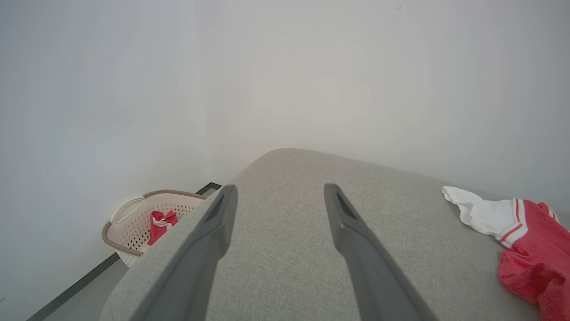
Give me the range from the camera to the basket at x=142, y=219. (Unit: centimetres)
Approximately 64.1 centimetres.
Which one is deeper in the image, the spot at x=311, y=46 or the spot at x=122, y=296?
The spot at x=311, y=46.
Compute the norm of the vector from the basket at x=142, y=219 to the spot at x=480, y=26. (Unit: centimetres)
Approximately 96.2 centimetres.
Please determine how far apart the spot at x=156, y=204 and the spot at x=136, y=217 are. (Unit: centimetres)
Approximately 7.1 centimetres.
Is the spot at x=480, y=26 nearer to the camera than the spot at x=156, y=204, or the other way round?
The spot at x=480, y=26.
